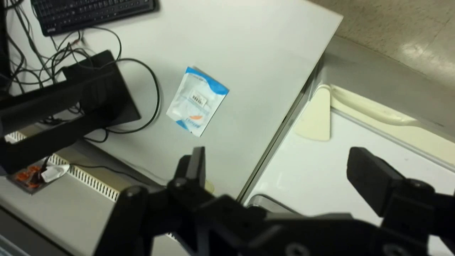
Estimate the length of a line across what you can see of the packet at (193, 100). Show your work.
True span ≈ 14.7 cm
Edge pixels: (177, 90), (214, 113)
Apparent span = sqrt((214 - 177)^2 + (113 - 90)^2) = 44 px
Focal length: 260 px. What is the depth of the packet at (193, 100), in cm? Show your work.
Distance = focal length * true span / apparent span = 260 * 14.7 / 44 = 86.9 cm
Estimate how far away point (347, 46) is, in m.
1.129
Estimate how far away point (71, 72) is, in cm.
102.4
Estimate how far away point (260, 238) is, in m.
0.077
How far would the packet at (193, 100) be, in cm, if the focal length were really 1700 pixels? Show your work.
Distance = focal length * true span / apparent span = 1700 * 14.7 / 44 = 568.0 cm
